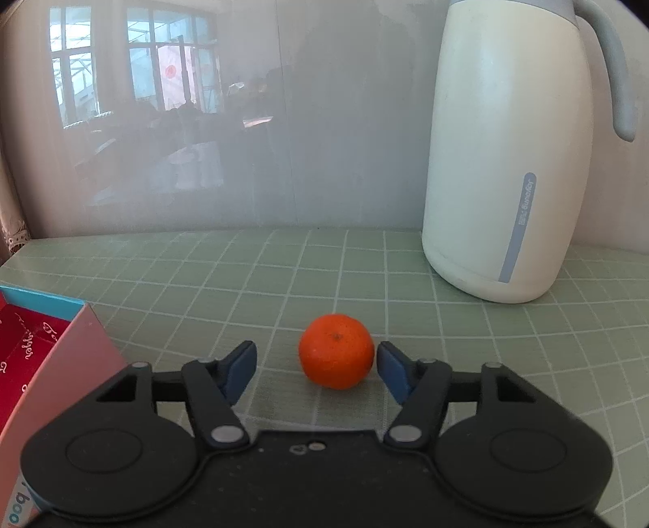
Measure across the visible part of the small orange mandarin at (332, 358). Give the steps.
Actual span ≈ 3.8 cm
Opposite edges: (322, 386), (350, 317)
Apparent span = √((350 - 322)² + (386 - 317)²) = 74 px
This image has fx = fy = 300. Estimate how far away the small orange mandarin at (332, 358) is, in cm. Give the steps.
Depth = focal length · actual span / apparent span = 300 · 3.8 / 74 = 15.4 cm
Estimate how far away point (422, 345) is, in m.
0.18
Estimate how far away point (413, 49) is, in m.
0.21
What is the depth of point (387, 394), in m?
0.15
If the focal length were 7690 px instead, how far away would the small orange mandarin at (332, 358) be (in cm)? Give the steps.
Depth = focal length · actual span / apparent span = 7690 · 3.8 / 74 = 394.9 cm
